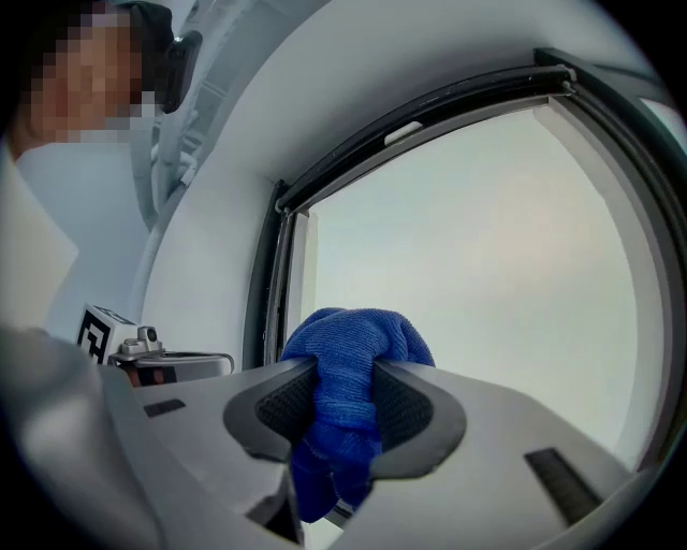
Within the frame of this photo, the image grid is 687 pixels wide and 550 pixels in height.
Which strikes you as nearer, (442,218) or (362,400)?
(362,400)

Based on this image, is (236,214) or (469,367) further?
(236,214)

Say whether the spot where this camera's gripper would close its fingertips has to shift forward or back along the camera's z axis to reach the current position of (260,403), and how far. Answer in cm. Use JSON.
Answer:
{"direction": "back", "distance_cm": 5.6}

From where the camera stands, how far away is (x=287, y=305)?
1.331 feet

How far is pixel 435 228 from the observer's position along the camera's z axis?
0.829ft

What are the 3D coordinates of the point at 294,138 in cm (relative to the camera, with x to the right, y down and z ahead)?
(-14.4, -39.5, 37.3)

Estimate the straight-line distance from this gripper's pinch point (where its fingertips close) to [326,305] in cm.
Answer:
27.4

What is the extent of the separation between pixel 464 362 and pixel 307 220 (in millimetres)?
540

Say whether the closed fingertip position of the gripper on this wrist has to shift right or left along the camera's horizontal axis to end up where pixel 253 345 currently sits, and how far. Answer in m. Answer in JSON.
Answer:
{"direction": "left", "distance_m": 0.221}

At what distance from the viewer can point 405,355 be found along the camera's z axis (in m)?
0.095

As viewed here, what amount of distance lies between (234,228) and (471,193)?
566 mm

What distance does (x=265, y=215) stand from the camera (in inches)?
19.10

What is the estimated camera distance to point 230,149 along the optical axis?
36.9cm

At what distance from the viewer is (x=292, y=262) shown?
447mm

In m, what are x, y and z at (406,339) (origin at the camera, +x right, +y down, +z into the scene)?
(0.041, 0.043, 0.100)

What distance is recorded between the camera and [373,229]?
1.113ft

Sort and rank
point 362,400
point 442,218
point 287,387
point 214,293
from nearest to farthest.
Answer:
1. point 287,387
2. point 362,400
3. point 442,218
4. point 214,293

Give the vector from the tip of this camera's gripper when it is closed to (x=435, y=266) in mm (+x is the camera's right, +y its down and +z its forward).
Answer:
(153, -67, 135)

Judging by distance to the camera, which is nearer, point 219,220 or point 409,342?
point 409,342

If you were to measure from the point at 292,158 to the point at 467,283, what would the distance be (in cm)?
56.9

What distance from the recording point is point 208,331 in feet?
1.016

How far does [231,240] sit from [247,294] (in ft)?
0.526

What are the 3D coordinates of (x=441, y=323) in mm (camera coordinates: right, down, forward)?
(146, 73, 218)

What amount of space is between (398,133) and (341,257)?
285 millimetres

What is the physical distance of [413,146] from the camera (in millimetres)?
305

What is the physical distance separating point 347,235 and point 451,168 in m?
0.267

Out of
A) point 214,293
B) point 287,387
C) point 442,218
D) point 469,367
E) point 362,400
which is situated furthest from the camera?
point 214,293
